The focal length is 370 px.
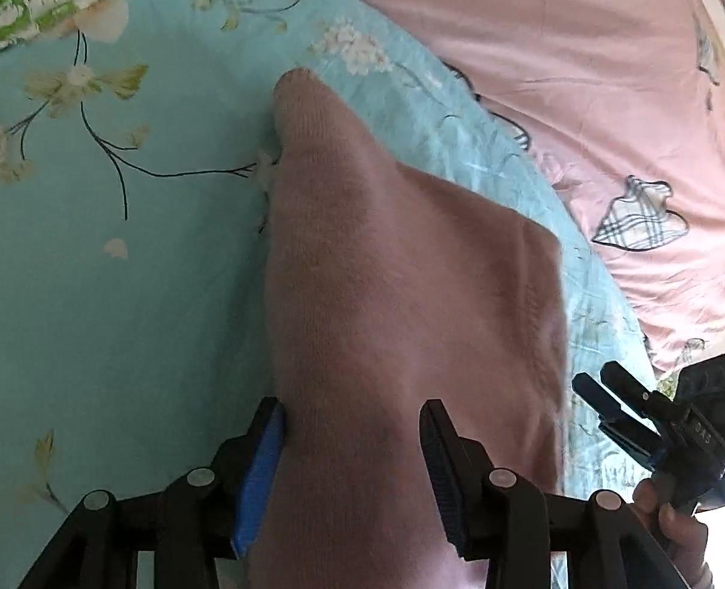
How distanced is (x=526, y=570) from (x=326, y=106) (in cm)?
22.5

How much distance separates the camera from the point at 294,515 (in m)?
0.121

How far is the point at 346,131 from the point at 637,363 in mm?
808

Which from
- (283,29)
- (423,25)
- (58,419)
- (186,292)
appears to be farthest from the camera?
(423,25)

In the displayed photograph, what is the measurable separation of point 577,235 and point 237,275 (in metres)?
0.539

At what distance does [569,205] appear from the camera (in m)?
0.528

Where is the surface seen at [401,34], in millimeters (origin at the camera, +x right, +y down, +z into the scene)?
(46, -298, 346)

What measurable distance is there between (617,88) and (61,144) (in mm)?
562

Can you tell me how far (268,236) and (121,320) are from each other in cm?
10.2

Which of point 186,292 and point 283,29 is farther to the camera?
point 283,29

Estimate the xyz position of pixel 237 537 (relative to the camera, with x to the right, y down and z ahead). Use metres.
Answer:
(-0.026, 0.050, 0.062)

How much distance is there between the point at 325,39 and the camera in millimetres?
282

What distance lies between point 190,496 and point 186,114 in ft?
0.738

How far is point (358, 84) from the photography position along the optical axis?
297mm

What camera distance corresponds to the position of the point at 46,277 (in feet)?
0.429

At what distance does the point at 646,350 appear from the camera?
725mm

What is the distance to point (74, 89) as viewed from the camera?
0.497ft

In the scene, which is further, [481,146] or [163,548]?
[481,146]

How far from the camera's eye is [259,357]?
194 millimetres

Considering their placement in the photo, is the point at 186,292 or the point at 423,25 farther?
the point at 423,25

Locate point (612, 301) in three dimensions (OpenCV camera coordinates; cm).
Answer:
(47.8, 0.7, 58.8)

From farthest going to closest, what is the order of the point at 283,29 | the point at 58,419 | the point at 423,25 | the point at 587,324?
1. the point at 587,324
2. the point at 423,25
3. the point at 283,29
4. the point at 58,419

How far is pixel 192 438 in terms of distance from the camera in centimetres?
15.7
